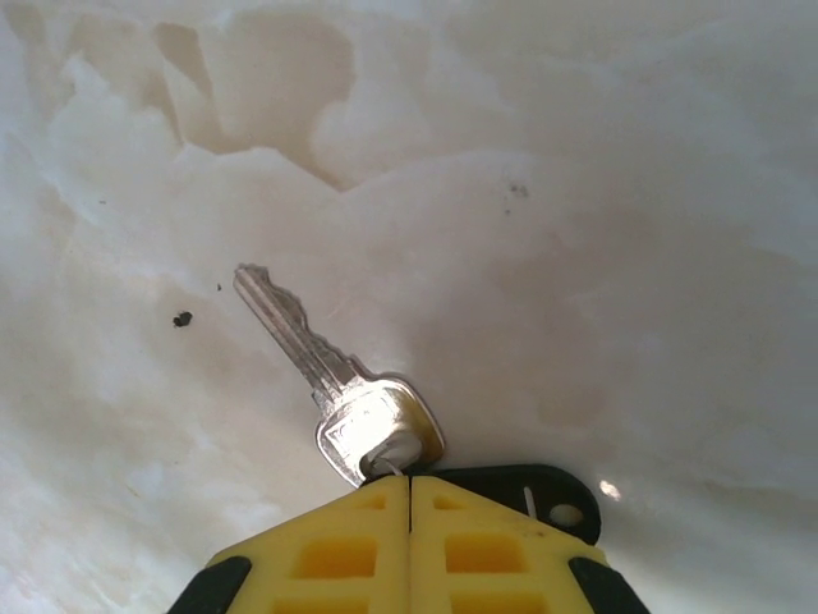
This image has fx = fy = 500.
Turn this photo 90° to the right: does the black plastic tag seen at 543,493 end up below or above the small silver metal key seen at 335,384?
below
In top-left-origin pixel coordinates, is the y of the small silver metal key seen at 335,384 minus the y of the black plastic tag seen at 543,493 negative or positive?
negative
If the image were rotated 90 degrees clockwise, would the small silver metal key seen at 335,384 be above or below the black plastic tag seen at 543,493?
above
